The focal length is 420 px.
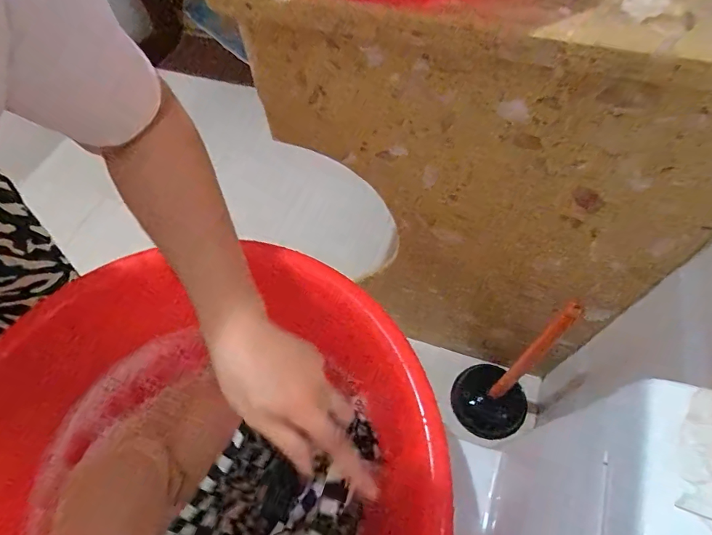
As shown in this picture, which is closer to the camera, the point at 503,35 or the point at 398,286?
the point at 503,35

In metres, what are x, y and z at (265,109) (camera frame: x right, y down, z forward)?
(-0.116, -0.203, 0.545)

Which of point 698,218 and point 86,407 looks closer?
point 698,218

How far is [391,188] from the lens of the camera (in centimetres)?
60.1

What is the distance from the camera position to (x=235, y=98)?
529mm

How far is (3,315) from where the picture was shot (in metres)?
0.533

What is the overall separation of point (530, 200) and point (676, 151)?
0.155m

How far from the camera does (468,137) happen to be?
484mm

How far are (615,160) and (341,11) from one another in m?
0.314

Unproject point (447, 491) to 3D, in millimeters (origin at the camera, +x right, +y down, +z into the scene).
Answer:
(82, 198, 376)

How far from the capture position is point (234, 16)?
422 mm

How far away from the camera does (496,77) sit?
396 millimetres

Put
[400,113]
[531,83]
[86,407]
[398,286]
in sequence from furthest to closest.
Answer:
[398,286] → [86,407] → [400,113] → [531,83]

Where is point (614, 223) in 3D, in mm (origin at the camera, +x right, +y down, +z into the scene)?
(316, -54, 518)

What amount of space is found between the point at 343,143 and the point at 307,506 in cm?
42.0

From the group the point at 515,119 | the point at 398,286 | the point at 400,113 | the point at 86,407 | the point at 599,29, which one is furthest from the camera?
the point at 398,286

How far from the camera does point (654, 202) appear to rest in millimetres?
469

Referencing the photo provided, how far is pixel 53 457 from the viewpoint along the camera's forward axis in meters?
0.517

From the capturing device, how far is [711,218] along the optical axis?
18.02 inches

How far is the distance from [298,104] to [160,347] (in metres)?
0.372

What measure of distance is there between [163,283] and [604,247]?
0.592 metres

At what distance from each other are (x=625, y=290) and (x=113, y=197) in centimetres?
72.6

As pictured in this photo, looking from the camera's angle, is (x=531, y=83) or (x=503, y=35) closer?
(x=503, y=35)
